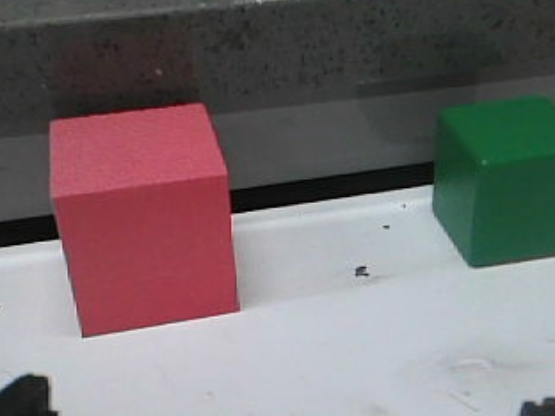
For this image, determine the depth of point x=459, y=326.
Approximately 320mm
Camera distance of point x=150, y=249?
Approximately 310mm
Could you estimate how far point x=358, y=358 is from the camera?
Approximately 307mm
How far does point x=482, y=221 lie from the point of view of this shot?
Approximately 339mm
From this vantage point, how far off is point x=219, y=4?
Approximately 348mm
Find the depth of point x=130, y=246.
Approximately 308mm
